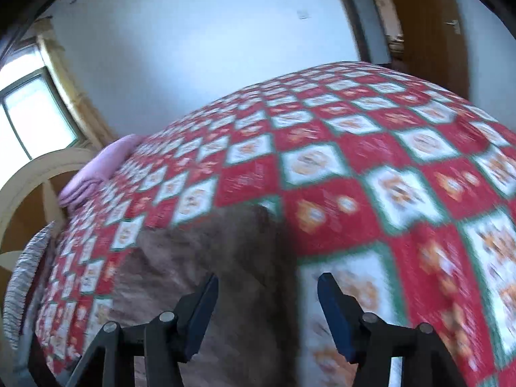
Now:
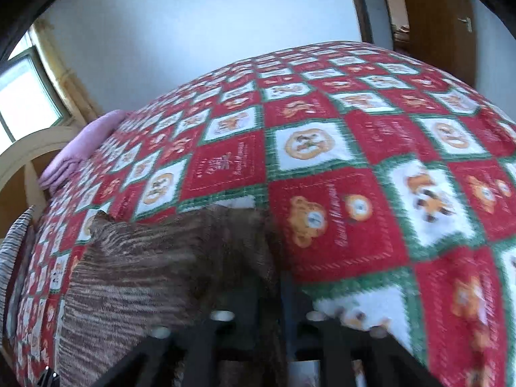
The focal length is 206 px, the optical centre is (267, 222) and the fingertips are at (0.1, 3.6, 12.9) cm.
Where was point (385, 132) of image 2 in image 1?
[369, 148]
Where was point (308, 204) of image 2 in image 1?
[311, 205]
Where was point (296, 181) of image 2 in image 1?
[302, 190]
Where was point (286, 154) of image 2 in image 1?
[293, 171]
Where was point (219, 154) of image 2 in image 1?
[242, 174]
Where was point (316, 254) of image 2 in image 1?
[317, 237]
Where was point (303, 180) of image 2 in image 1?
[307, 189]
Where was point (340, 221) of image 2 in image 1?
[333, 215]
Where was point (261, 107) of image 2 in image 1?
[272, 135]
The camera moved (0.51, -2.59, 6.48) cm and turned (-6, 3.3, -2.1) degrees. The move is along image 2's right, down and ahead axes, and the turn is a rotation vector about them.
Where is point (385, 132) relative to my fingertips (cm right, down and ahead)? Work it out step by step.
Match in image 1: (369, 148)
Lens distortion: too large to triangulate
Depth ~ 18.4 cm
Right of the camera ~ 13.0 cm
Down from the camera ~ -9.9 cm
From the fingertips = (right, down, depth) - fingertips = (13.0, -9.9, 18.4) - (0.1, 3.6, 12.9) = (12.9, -13.5, 5.5) cm
Would closing now pinch that exact spot? no
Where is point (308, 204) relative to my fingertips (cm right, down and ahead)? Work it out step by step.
Match in image 1: (311, 205)
Lens distortion: small
Corrected for the turn = (311, 205) rotated by (6, -3.3, 2.1) degrees = (300, 185)
Shift in y = 185 - 204 = -19 px
Pixels from centre = 185 - 222 = -37 px
Depth = (focal length * move down - pixels from centre * move ahead) / shift = (206 * (-2.59) - (-37) * 6.48) / (-19) = (-533.54 - (-239.76)) / (-19) = -293.78 / (-19) = 15.5 cm
Right of the camera = (x - centre x) * depth / focal length = (308 - 267) * 15.5 / 206 = 3.1 cm
Down from the camera = (y - centre y) * depth / focal length = (204 - 222) * 15.5 / 206 = -1.4 cm
From the fingertips = (right, down, depth) - fingertips = (3.1, -1.4, 15.5) - (0.1, 3.6, 12.9) = (3.0, -5.0, 2.6) cm
Would closing now pinch that exact spot? no
